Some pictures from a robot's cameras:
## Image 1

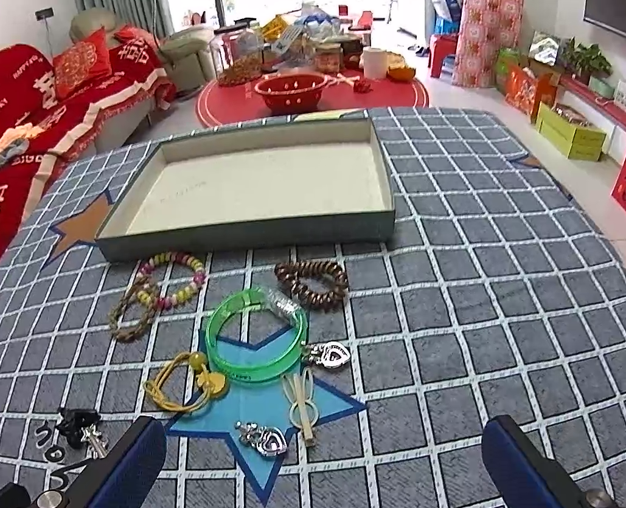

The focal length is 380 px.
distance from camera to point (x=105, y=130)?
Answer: roughly 1454 mm
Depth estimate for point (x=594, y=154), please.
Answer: roughly 1497 mm
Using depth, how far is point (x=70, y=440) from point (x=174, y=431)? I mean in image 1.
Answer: roughly 88 mm
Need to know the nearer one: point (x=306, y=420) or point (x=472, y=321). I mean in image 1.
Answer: point (x=306, y=420)
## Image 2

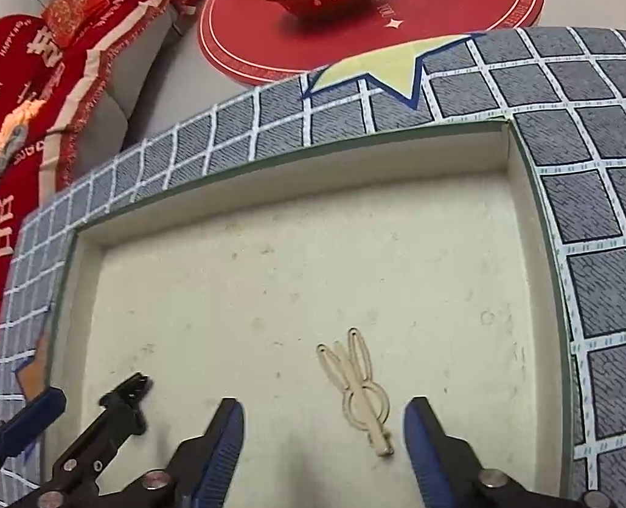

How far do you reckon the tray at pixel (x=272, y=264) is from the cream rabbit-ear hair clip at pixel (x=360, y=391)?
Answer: roughly 79 mm
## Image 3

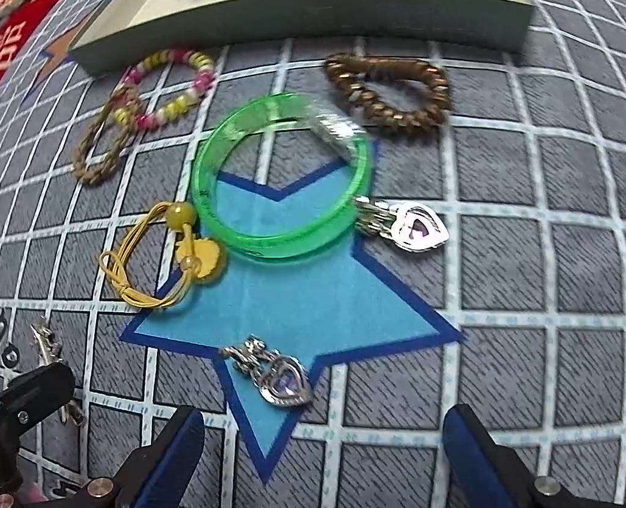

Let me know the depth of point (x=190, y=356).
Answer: roughly 138 mm
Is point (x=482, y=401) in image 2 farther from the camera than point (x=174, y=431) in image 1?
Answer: no
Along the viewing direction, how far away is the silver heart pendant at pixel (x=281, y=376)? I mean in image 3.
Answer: roughly 125 mm
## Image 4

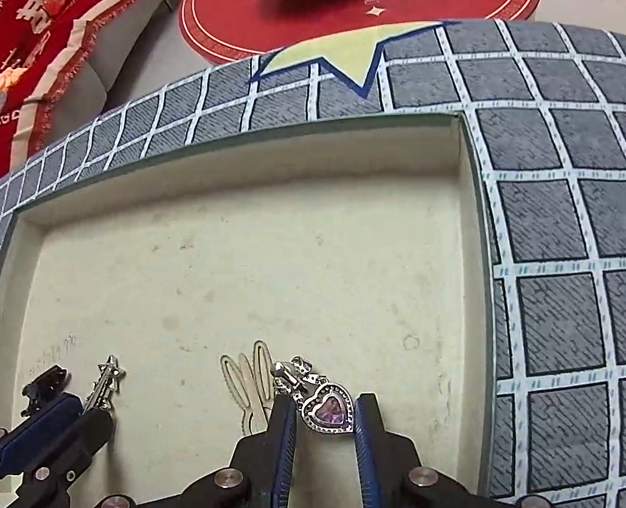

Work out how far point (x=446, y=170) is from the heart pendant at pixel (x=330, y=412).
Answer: roughly 104 mm
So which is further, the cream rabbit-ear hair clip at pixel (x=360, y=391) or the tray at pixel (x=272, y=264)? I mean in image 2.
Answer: the tray
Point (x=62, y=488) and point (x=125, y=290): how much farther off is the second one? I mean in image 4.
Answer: roughly 81 mm
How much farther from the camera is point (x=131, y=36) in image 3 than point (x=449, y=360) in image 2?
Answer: 47 mm
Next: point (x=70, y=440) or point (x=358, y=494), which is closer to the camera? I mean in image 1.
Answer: point (x=358, y=494)
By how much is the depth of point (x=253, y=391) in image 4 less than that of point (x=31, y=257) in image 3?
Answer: 44 mm
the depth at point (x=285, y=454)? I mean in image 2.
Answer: roughly 148 mm
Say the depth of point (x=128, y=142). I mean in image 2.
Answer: roughly 1449 mm
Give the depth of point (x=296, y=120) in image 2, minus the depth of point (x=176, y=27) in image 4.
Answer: -1285 mm
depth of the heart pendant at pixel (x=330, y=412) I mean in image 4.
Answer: roughly 122 mm
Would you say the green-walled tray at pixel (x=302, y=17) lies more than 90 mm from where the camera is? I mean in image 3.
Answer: yes
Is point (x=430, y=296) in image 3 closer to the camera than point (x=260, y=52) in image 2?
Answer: yes
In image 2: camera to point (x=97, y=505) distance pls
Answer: roughly 62 mm
